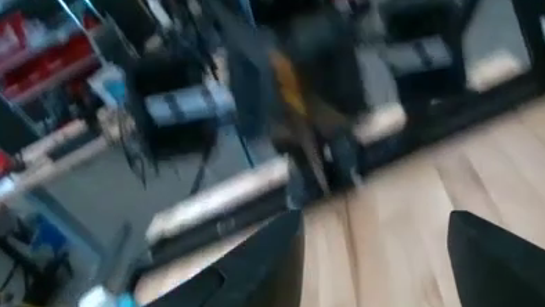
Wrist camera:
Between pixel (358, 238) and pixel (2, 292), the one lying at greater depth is pixel (2, 292).
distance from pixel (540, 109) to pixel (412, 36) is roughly eighteen inches
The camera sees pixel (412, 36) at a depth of nine inches.
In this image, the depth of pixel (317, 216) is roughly twenty-six inches.
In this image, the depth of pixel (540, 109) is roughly twenty-three inches.
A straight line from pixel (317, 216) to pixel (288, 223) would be twenty-three inches long.
